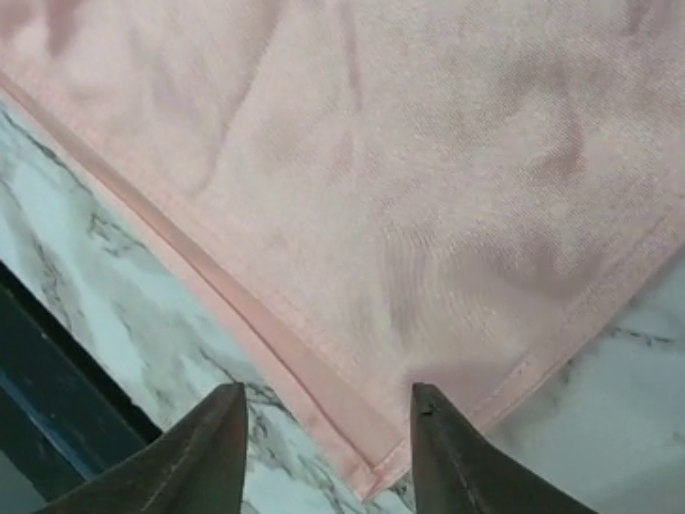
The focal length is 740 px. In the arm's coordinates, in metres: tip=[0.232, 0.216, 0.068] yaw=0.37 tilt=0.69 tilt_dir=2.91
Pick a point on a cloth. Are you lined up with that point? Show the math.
Cloth: at (416, 100)
Where the gripper would land if lowered straight down: (453, 293)
Error right in the picture ≈ -0.011 m
Error up in the picture ≈ 0.048 m
Picture right, in the arm's axes = (cos(yaw), sin(yaw)) = (cos(0.37), sin(0.37)) = (0.932, 0.362)
Picture up, in the arm's axes = (-sin(yaw), cos(yaw)) = (-0.362, 0.932)
Move = error right × picture right + error up × picture up = -0.011 × (0.932, 0.362) + 0.048 × (-0.362, 0.932) = (-0.028, 0.041) m
Goal = tip + move = (0.232, 0.216) + (-0.028, 0.041) = (0.204, 0.257) m
Distance to move = √((-0.028)² + 0.041²) = 0.050 m
Lined up (within 0.02 m)? 0.050 ≥ 0.02, so no
